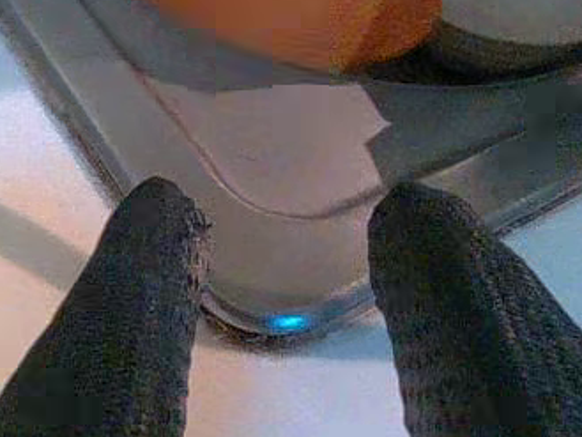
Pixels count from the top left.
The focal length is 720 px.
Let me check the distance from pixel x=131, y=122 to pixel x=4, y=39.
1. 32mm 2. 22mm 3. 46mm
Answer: 3
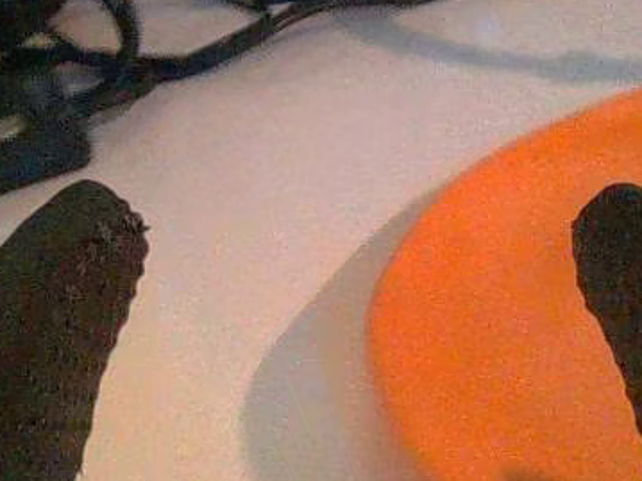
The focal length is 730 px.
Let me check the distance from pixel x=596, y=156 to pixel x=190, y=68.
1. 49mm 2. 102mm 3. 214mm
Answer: 3
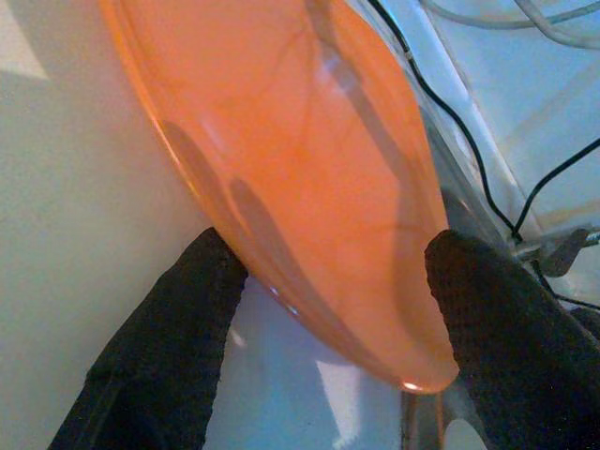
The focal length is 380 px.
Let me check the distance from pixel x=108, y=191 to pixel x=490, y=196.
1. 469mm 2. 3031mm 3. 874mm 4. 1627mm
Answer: 1
